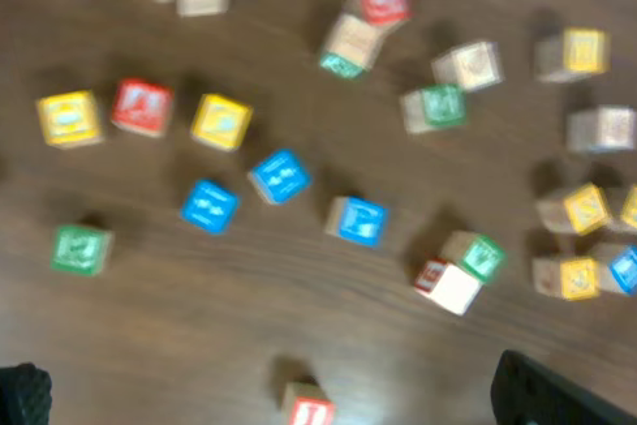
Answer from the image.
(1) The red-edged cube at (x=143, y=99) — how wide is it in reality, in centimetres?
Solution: Around 3.6 cm.
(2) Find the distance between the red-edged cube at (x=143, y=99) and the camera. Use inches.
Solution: Around 11.4 in.
